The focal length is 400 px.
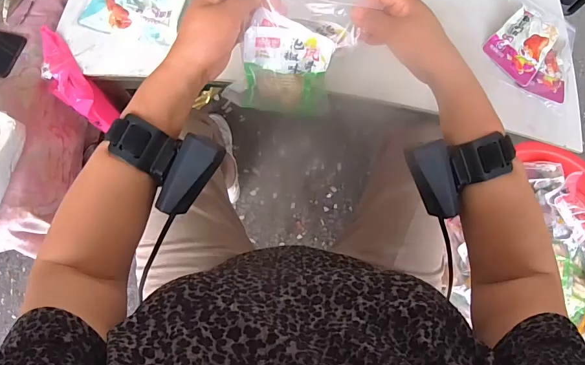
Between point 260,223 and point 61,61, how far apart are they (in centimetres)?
57.7

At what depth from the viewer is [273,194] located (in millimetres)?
926

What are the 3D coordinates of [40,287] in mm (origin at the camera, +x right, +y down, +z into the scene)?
(-182, 71, 237)

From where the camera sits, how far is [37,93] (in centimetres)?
53.5

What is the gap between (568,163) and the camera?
786mm

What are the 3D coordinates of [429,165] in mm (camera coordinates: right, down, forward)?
(114, -16, 319)

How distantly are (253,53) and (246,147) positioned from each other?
58.4cm

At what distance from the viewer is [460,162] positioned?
0.320 metres

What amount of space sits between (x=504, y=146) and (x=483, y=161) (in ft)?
0.080

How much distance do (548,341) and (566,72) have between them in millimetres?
463

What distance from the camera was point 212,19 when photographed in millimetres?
301

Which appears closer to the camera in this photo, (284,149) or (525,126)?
(525,126)

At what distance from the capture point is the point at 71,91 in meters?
0.474

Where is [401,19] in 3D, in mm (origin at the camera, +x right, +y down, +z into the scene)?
(93, -143, 312)

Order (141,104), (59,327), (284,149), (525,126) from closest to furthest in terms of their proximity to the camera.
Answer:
(59,327) → (141,104) → (525,126) → (284,149)

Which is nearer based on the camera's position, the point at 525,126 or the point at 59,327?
the point at 59,327

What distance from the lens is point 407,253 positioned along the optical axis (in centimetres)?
47.7

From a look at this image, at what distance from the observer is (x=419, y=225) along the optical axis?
0.482 meters

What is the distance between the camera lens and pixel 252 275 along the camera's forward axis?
267 millimetres

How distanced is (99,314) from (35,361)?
82mm

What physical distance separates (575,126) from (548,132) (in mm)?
62

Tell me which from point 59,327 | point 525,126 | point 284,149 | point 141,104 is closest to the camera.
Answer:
point 59,327
